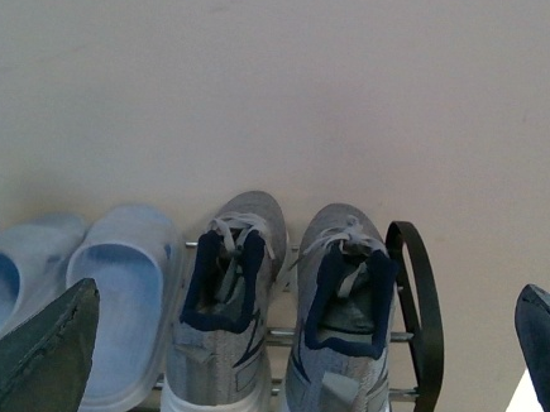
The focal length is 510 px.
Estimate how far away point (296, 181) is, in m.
0.546
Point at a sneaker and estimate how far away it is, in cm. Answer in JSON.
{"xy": [218, 387], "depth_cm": 35.2}
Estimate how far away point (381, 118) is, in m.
0.506
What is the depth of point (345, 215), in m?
0.506
